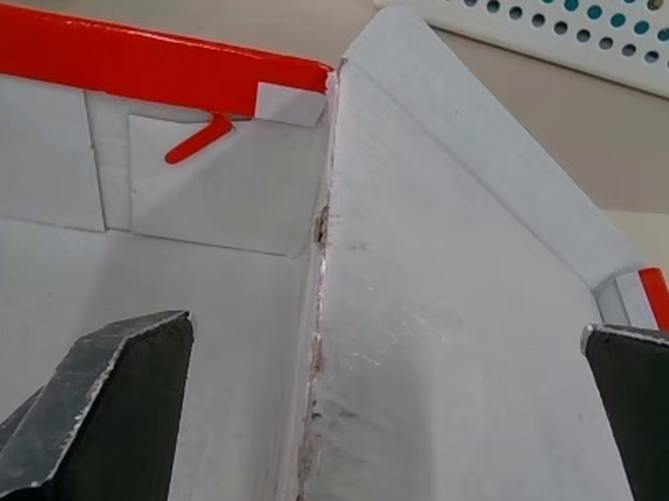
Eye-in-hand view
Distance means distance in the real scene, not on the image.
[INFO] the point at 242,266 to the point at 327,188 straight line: 86 mm.
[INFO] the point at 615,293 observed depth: 236 mm.
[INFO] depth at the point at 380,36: 193 mm.
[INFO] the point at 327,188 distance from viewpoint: 150 mm.
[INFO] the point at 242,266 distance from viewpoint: 228 mm.
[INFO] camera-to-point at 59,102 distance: 199 mm.
